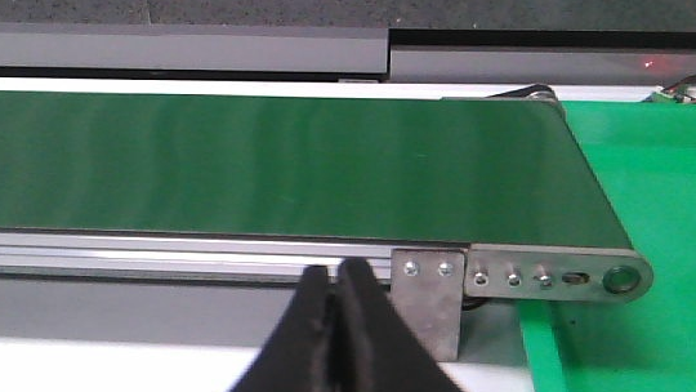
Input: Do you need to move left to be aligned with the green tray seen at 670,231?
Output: no
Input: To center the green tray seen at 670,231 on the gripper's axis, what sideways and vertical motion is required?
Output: right by 0.212 m, down by 0.129 m
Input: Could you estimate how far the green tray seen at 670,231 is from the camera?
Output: 0.408 m
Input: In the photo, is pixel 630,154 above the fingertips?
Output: yes
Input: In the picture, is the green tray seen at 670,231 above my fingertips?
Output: yes
